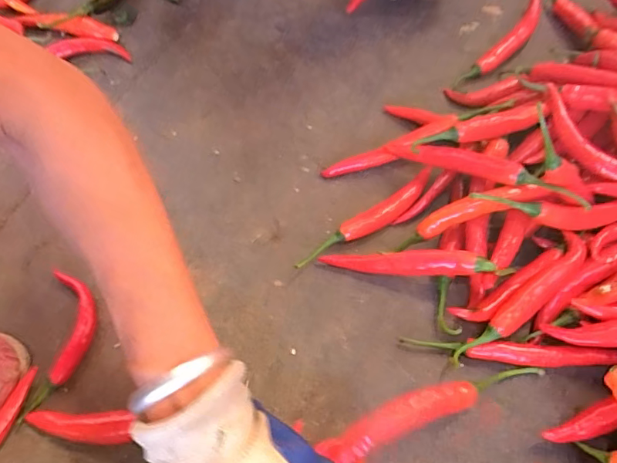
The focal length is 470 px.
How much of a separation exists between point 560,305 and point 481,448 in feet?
0.401

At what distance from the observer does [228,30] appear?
21.65 inches

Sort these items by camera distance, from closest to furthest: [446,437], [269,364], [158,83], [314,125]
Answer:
[446,437], [269,364], [314,125], [158,83]

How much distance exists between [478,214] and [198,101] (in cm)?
31.0

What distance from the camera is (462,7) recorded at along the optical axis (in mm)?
542

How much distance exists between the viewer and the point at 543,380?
34.1 cm

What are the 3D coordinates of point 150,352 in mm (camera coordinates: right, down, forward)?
(-81, 62, 243)

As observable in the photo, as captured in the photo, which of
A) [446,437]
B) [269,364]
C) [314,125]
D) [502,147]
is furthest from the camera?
[314,125]

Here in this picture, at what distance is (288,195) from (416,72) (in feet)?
0.651

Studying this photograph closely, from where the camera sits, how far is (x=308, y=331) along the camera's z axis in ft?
1.224

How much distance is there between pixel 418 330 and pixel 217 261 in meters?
0.178

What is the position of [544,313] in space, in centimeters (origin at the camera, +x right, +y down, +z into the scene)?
(17.8, 6.2, 34.8)

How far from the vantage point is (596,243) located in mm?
365

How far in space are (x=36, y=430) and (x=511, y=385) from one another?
0.352 metres

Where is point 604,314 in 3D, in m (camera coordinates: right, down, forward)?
(0.213, 0.060, 0.331)

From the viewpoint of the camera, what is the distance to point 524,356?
343mm

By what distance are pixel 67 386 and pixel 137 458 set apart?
83mm

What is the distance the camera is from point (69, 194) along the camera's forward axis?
0.257 m

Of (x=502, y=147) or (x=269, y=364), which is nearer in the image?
(x=269, y=364)

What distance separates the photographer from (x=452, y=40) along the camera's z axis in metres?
0.518

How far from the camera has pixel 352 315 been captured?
376mm

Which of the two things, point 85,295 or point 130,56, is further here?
point 130,56

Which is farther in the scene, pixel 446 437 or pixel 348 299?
pixel 348 299
